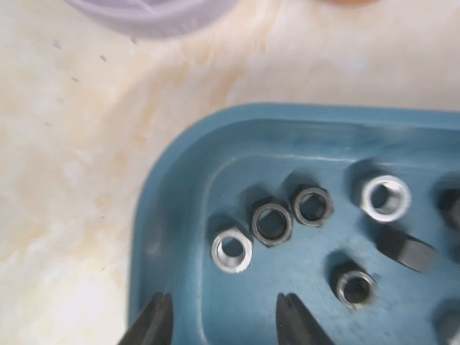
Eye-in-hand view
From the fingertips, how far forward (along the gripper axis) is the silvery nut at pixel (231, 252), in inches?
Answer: 1.8
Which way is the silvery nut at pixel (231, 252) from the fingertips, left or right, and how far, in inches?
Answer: right 0.4
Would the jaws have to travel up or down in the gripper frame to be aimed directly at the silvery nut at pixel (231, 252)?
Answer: down
